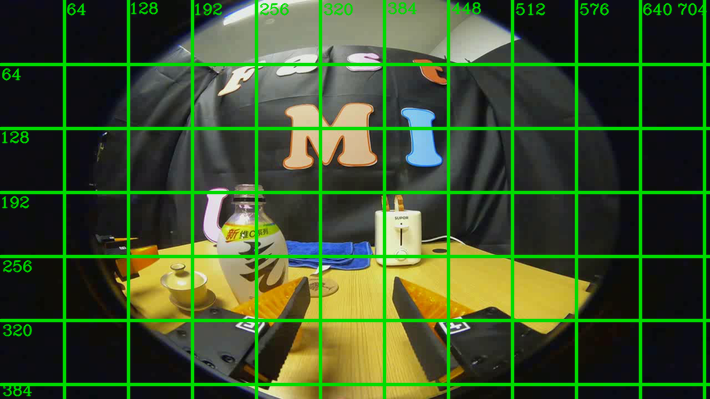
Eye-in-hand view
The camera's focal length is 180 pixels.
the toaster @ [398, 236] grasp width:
11.6 cm
